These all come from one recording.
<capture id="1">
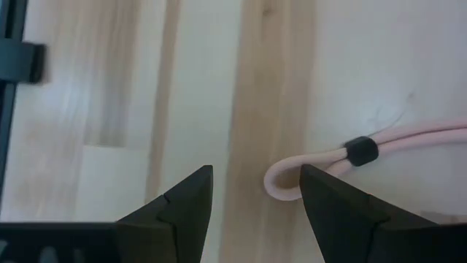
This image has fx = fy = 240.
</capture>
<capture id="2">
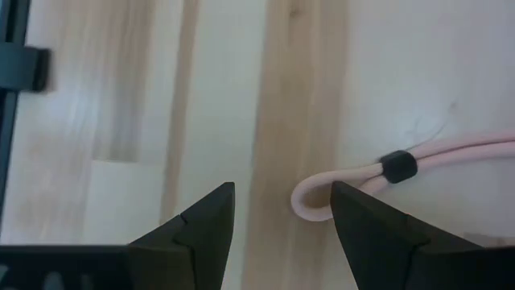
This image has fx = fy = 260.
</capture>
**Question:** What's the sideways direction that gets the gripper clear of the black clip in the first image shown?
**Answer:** Right

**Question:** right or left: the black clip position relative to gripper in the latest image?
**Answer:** Left

